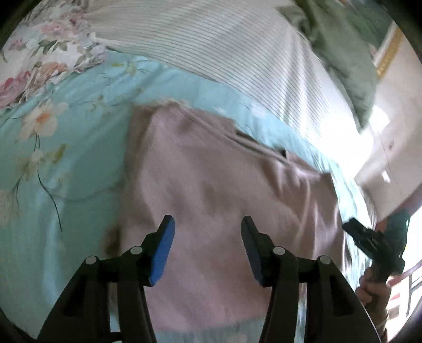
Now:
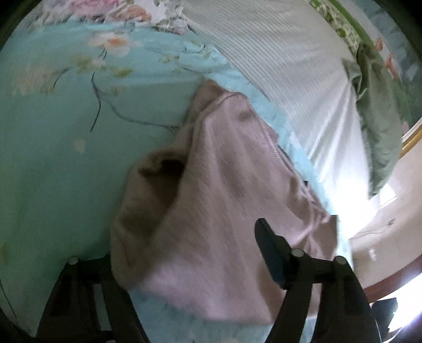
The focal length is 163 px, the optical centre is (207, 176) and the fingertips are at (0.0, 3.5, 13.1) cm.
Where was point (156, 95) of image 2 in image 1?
[92, 158]
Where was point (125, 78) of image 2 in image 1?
[62, 158]
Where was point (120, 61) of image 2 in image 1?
[53, 140]
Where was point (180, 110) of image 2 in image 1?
[119, 162]
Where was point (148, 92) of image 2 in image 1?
[85, 160]
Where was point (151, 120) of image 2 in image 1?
[98, 190]
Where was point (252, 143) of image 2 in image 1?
[202, 152]
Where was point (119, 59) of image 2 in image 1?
[52, 138]
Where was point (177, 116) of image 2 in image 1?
[119, 170]
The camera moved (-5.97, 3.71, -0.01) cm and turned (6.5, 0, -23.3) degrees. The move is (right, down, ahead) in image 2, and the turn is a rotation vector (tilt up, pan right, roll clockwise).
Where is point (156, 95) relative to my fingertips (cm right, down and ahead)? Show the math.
Same point in image 1: (92, 158)
Lens distortion: too large to triangulate
Estimated depth ~ 15.7 cm
Right of the camera ~ -5.6 cm
Down from the camera ~ -8.9 cm
From the fingertips = (right, down, depth) - fingertips = (-5.6, -8.9, 15.7) - (0.0, 3.5, 13.1) = (-5.6, -12.4, 2.6) cm
Between the fingers? no
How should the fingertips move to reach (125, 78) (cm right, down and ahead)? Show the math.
Same point in image 1: (62, 158)
Lens distortion: too large to triangulate
Estimated depth ~ 13.8 cm
Right of the camera ~ -9.0 cm
Down from the camera ~ -10.8 cm
From the fingertips = (right, down, depth) - fingertips = (-9.0, -10.8, 13.8) - (0.0, 3.5, 13.1) = (-9.0, -14.3, 0.7) cm
Between the fingers? no
